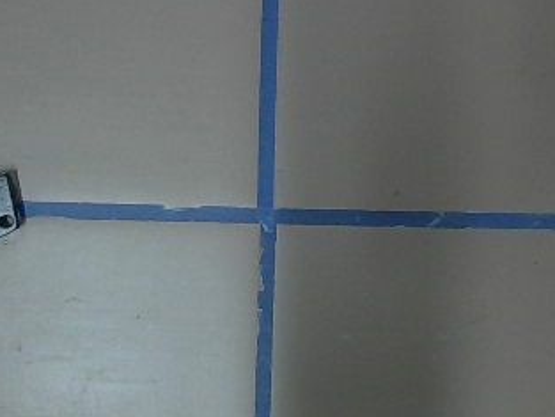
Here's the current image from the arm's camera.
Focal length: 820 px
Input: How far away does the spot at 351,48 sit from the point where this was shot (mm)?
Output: 502 millimeters.
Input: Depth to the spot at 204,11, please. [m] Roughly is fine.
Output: 0.50 meters.
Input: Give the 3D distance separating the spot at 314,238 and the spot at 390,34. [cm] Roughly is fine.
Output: 13 centimeters.
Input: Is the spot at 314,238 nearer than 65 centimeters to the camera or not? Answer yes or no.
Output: Yes.
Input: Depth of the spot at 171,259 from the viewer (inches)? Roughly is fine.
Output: 20 inches.
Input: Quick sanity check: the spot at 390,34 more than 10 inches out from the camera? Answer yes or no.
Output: Yes.
